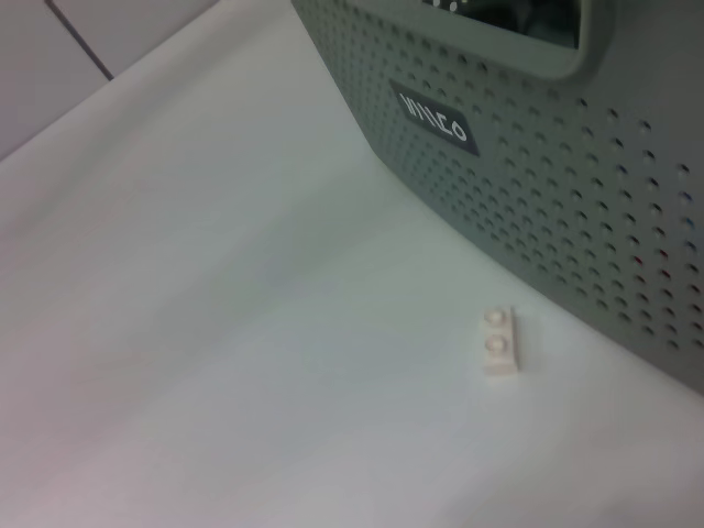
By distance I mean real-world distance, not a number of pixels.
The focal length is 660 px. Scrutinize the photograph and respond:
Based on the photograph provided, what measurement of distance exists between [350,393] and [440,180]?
0.378 ft

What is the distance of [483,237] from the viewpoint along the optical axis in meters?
0.322

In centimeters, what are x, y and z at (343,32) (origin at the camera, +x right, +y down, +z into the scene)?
(-0.7, -10.6, 30.1)

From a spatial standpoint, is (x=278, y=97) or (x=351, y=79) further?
(x=278, y=97)

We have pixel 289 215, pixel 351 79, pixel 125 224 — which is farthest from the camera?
pixel 125 224

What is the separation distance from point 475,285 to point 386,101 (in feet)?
0.342

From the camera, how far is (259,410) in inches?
13.98

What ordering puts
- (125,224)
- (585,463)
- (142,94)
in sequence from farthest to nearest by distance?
1. (142,94)
2. (125,224)
3. (585,463)

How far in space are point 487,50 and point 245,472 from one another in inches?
9.31

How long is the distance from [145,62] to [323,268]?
1.452 feet

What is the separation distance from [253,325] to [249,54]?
33.2 cm

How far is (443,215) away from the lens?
0.358 m

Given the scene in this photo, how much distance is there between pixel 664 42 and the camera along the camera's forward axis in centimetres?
14.3

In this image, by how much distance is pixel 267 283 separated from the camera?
1.365 ft

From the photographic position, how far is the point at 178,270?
46.5 centimetres

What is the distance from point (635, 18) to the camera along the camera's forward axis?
0.144m

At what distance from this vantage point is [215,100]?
59.9cm

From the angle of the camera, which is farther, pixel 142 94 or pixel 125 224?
pixel 142 94

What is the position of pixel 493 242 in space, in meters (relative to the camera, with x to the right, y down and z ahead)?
(0.064, -0.012, 0.317)

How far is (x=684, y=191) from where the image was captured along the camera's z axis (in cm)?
17.5

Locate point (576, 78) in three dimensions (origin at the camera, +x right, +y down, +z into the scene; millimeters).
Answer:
(55, -48, 170)

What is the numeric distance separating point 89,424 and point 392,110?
0.854ft

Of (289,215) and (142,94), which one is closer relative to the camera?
(289,215)
